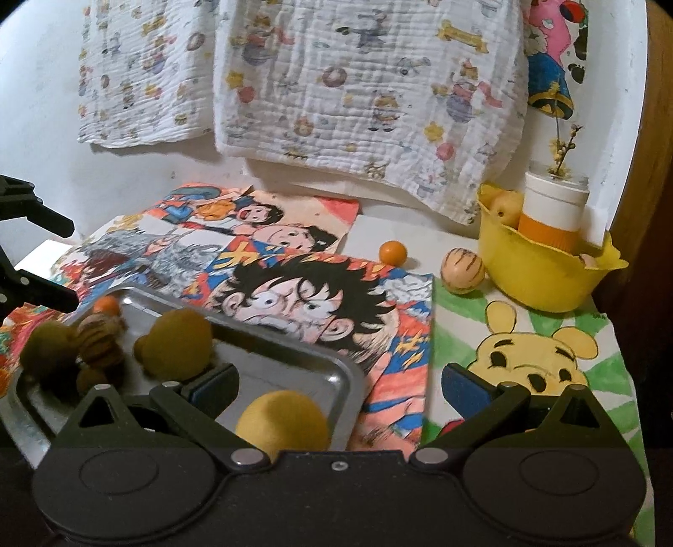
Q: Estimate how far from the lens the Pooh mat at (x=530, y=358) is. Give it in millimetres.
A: 277 mm
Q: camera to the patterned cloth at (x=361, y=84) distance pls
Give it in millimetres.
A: 379 mm
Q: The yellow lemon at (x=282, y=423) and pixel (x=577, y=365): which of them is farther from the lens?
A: pixel (x=577, y=365)
